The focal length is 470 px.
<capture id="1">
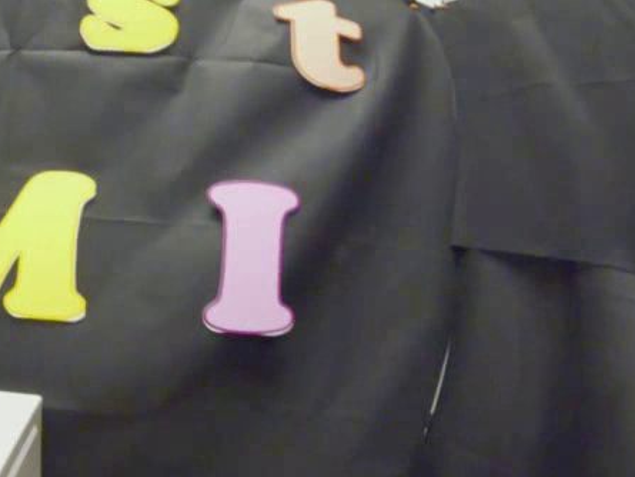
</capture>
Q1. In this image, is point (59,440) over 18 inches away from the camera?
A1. yes

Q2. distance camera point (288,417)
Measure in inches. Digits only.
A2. 31.6

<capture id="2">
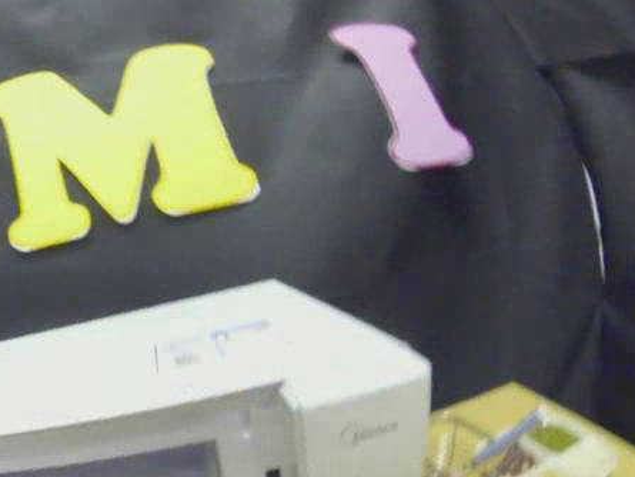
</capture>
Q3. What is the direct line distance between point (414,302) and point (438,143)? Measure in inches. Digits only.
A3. 11.2

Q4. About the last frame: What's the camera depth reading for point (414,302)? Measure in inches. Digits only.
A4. 27.8

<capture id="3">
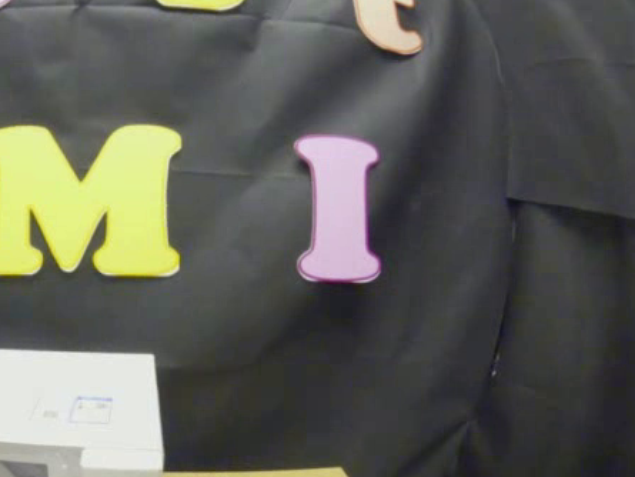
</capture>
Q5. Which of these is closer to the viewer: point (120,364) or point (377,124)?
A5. point (120,364)

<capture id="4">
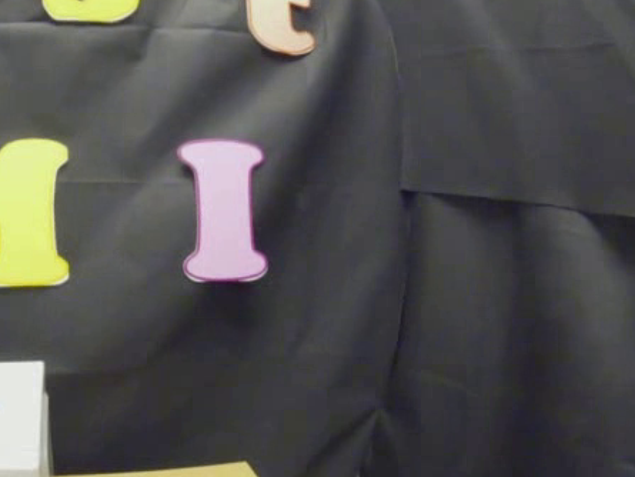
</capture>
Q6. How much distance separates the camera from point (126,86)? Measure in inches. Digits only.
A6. 28.9

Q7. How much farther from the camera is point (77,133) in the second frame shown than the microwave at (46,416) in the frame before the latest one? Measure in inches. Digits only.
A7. 6.7

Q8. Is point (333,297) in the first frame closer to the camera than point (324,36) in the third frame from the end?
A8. no

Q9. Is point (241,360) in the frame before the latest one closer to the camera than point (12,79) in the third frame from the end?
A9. no

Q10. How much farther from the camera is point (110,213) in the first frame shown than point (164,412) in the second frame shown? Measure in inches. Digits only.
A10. 20.4

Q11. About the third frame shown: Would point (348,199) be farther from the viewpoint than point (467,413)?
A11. no

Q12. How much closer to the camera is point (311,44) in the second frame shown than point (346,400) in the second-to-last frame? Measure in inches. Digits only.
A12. 7.9

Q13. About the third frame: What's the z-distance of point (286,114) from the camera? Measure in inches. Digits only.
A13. 31.6

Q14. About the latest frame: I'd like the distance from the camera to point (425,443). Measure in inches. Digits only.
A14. 36.0

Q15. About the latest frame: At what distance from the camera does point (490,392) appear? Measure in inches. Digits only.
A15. 32.1

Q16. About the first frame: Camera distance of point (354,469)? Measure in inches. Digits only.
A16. 33.6

